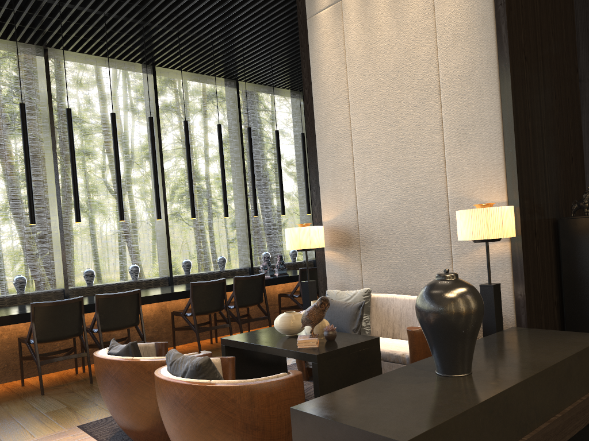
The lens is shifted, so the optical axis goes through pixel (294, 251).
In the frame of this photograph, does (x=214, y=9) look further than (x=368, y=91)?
Yes

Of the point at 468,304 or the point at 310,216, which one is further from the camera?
the point at 310,216

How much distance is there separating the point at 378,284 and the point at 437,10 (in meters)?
2.31

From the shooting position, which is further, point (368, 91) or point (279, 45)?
point (279, 45)

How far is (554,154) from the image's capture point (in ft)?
13.1

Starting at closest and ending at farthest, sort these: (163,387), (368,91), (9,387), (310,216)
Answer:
(163,387)
(368,91)
(9,387)
(310,216)

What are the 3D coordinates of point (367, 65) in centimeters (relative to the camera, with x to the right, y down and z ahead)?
(65, -165, 453)

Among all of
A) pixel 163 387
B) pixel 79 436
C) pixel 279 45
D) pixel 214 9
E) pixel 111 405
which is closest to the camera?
pixel 163 387

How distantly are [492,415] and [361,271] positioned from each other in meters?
2.78

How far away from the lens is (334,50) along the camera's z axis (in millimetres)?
4816

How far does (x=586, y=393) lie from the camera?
266 centimetres

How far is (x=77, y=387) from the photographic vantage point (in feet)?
15.4

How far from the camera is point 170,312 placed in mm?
6283

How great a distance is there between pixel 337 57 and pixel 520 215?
231cm

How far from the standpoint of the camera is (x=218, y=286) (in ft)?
19.2

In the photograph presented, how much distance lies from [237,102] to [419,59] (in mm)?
4904

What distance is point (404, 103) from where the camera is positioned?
427 cm

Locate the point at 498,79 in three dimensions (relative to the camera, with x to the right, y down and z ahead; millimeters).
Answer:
(1464, -1227, 3647)

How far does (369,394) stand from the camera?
2.18 metres

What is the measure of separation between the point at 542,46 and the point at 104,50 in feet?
17.8

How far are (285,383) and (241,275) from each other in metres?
6.20

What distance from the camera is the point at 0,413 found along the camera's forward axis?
409 centimetres

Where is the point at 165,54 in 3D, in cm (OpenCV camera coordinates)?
(-184, -280, 727)
